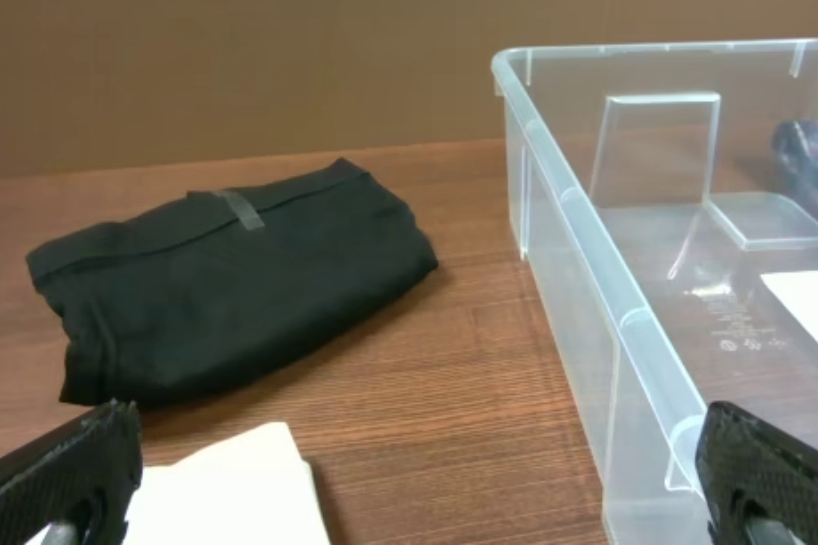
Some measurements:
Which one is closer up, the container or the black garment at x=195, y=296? black garment
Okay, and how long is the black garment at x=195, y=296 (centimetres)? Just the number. 22.1
